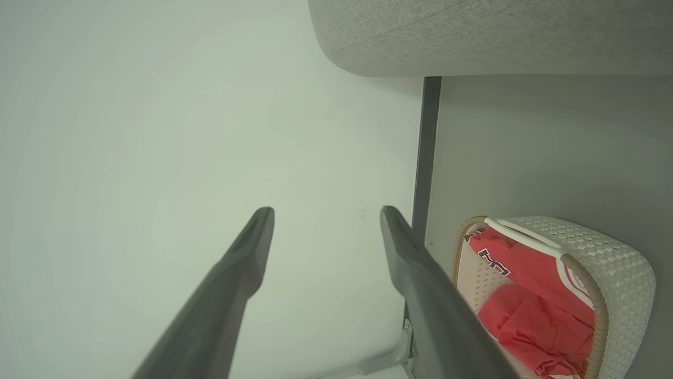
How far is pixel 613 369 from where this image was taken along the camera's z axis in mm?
275

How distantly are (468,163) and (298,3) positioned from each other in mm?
476

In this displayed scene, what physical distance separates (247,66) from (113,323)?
692mm

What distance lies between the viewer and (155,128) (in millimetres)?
529

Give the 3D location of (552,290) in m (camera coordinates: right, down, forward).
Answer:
(0.317, 0.147, 0.377)

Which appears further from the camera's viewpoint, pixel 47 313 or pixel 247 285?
pixel 47 313

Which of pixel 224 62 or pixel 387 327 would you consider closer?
pixel 224 62

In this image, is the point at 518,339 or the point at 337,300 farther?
the point at 337,300

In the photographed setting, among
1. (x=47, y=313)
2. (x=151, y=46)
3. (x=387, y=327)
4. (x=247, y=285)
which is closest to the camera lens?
(x=247, y=285)

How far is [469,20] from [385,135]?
0.512m

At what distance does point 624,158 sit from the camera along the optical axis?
338 mm

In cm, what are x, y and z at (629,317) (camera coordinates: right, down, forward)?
(31.9, 13.8, 26.7)

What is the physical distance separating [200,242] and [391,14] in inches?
24.30

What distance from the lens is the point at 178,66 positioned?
0.504m

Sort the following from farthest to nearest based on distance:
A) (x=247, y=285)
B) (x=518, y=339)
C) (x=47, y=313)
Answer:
(x=47, y=313) → (x=518, y=339) → (x=247, y=285)

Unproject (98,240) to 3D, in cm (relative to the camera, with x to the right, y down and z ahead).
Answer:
(-50.8, 10.9, 56.4)

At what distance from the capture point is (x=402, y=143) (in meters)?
0.700

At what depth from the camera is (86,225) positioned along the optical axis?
54.6cm

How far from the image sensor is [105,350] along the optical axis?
0.657m

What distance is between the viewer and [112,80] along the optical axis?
1.573 feet

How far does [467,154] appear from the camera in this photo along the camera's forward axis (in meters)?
0.617

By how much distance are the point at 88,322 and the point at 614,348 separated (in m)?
0.978

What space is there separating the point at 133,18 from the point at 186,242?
0.445 meters
